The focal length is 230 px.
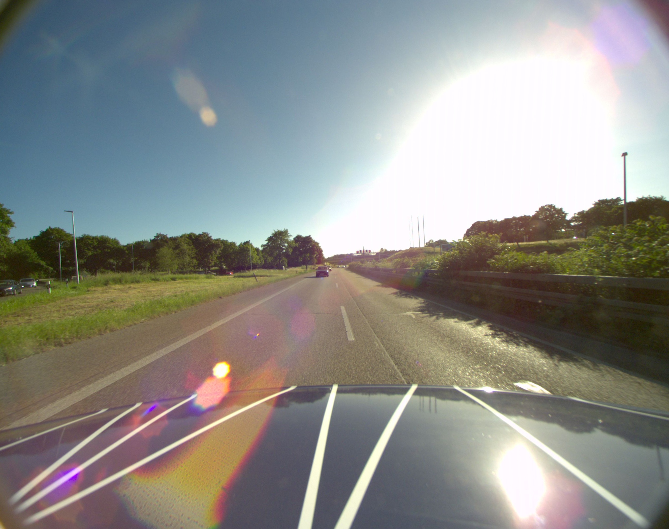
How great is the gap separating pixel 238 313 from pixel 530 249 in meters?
91.4

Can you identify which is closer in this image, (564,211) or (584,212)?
(584,212)

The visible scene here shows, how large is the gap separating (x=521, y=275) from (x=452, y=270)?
12.2 feet

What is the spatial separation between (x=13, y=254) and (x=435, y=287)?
8832 centimetres

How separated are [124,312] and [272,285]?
12.7 metres

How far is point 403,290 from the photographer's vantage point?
1426 centimetres

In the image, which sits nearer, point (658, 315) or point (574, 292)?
point (658, 315)

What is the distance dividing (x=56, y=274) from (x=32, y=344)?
326 feet

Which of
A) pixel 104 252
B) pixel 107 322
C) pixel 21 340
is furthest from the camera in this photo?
pixel 104 252

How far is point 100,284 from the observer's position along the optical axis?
25.0 metres

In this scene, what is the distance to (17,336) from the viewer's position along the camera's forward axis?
5.38 m

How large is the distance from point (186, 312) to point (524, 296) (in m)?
11.4

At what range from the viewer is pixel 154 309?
30.0 feet

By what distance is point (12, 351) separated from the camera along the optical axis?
4553mm

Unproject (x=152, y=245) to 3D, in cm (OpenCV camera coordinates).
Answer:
(-5104, -602, 6552)

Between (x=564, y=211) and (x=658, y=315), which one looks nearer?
(x=658, y=315)

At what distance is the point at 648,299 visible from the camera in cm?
414

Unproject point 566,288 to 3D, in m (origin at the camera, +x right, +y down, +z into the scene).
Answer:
(5.23, 0.48, 5.33)

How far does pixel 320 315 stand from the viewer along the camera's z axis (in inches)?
315

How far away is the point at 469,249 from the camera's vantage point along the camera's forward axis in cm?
1170

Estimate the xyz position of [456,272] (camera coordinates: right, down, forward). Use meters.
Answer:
(5.14, 0.24, 9.96)

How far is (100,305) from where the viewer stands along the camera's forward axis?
36.6 ft

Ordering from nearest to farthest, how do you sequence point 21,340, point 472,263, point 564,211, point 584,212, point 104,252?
point 21,340
point 472,263
point 104,252
point 584,212
point 564,211
